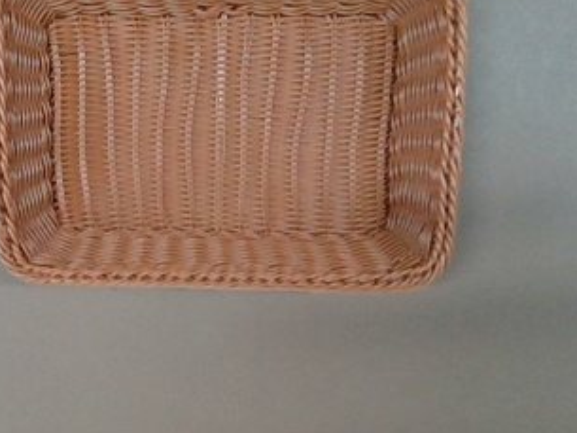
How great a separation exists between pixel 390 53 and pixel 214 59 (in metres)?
0.139

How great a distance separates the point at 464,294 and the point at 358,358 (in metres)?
0.103

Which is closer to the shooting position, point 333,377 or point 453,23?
point 453,23

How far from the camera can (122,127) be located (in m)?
0.589

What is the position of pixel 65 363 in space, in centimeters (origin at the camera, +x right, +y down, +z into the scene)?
(-19.2, 12.7, 60.6)

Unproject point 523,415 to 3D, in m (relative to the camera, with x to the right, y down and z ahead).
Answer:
(0.199, 0.172, 0.659)

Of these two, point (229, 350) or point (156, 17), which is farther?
point (229, 350)

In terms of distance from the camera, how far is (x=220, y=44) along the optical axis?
59.2 cm

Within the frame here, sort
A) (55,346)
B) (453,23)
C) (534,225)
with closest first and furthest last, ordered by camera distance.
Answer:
1. (453,23)
2. (55,346)
3. (534,225)

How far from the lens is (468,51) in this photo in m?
0.560

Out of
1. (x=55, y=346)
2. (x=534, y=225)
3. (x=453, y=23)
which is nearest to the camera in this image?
(x=453, y=23)

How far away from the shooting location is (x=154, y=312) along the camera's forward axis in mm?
611

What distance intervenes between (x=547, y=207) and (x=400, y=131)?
0.464 feet

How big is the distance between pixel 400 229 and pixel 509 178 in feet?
0.339

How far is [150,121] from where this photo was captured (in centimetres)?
59.1

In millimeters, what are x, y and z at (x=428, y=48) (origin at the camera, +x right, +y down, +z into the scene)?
(101, -125, 579)

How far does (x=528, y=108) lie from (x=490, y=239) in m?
0.108

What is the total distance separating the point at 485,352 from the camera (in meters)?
0.649

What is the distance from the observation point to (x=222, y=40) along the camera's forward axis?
1.940 ft

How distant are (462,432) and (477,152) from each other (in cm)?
24.0

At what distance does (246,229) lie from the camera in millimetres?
612

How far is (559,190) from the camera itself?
642 millimetres
